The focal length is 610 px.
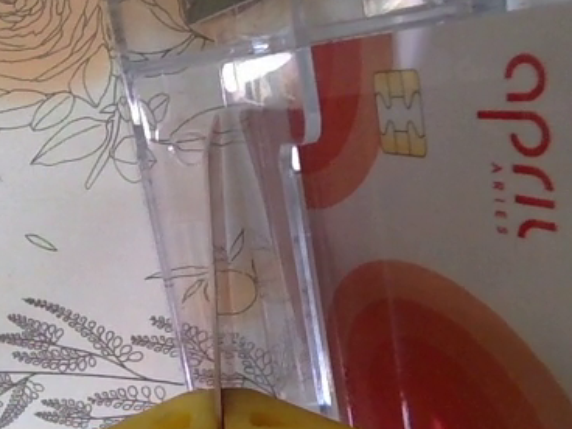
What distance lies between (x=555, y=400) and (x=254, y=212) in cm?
7.3

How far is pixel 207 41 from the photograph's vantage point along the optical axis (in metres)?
0.121

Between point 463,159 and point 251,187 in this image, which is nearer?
point 463,159

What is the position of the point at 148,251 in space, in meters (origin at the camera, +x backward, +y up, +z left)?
(-0.131, -0.008, 0.030)

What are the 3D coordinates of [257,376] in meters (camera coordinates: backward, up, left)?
(-0.142, -0.037, 0.007)

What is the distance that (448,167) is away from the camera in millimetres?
75

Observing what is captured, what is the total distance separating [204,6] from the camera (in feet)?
0.390

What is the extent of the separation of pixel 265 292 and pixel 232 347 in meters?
0.015

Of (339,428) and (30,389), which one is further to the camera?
(30,389)

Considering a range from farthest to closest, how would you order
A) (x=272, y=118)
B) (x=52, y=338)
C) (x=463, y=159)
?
(x=52, y=338)
(x=272, y=118)
(x=463, y=159)

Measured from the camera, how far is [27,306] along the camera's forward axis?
0.132 metres

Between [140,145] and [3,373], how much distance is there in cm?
6.3

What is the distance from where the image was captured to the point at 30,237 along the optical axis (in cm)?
12.8

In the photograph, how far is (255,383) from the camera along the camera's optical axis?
14.2cm

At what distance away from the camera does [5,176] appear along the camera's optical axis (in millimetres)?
124

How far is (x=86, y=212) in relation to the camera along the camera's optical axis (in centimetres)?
12.8

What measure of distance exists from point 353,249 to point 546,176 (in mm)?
38

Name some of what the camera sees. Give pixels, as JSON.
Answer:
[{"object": "red-and-white credit card", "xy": [457, 282]}, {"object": "clear rack", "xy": [177, 80]}]
